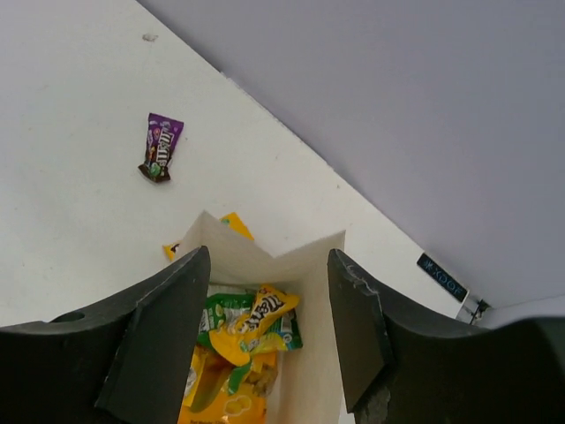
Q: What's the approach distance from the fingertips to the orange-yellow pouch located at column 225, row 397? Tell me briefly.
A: 0.5 inches forward.
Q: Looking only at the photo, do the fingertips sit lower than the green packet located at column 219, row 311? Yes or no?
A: No.
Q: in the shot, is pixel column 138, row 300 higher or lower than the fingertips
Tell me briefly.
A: Pixel column 138, row 300 is lower in the shot.
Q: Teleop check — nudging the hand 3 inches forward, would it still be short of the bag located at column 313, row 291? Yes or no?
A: yes
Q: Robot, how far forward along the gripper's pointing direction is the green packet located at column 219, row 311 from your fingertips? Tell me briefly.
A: Around 4.3 inches forward.
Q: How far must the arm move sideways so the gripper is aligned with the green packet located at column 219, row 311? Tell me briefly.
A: That's 3.1 inches to the left.
